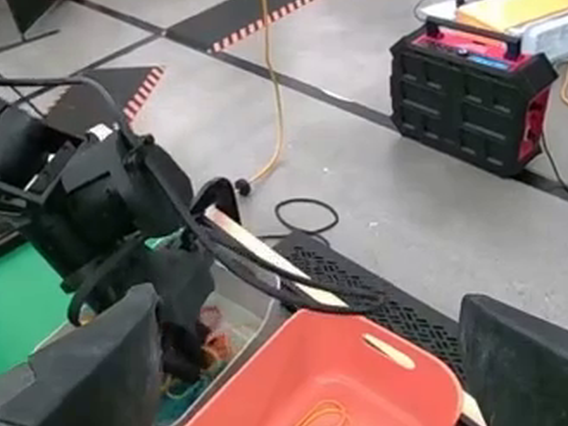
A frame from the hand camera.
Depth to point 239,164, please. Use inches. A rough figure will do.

Roughly 87 in.

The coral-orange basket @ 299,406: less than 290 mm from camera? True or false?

False.

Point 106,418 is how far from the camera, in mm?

The depth is 78 mm.

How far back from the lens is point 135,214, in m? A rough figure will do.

The camera is 0.37 m from point 135,214.

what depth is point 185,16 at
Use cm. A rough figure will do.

Point 185,16 sits about 349 cm away.

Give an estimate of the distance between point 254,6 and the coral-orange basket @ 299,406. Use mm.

Straight line: 3331 mm.

